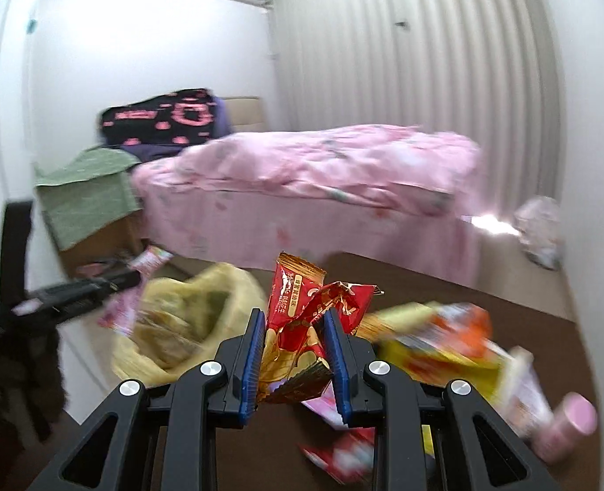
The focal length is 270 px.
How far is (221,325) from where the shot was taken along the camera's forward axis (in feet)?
1.03

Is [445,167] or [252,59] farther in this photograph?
[252,59]

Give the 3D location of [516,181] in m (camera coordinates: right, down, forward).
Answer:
(1.698, -0.508, 1.614)

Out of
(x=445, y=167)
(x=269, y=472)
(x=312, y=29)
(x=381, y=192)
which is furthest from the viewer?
(x=312, y=29)

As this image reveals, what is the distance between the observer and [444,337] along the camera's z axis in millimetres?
293

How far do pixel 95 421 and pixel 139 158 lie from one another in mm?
1968

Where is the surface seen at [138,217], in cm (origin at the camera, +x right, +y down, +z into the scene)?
(-108.1, -19.1, 157.4)

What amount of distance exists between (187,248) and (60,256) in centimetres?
96.2

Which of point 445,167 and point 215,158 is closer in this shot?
point 445,167

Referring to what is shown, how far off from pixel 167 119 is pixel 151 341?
76.11 inches

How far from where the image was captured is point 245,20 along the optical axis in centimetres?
209.6

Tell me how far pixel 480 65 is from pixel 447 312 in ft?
7.22

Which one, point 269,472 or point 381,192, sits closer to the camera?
point 269,472

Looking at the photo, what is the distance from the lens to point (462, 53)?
57.84 inches

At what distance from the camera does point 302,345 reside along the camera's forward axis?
0.11 m

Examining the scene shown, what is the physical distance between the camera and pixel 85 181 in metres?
1.17

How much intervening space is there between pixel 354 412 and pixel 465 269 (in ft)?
2.02

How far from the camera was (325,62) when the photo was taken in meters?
2.22

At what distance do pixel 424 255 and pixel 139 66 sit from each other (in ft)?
7.53

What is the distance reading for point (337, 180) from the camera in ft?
2.16

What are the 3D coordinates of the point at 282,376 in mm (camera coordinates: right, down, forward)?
(-8, 55, 106)

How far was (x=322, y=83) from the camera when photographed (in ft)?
7.72

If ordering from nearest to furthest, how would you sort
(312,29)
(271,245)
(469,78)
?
(271,245) < (469,78) < (312,29)
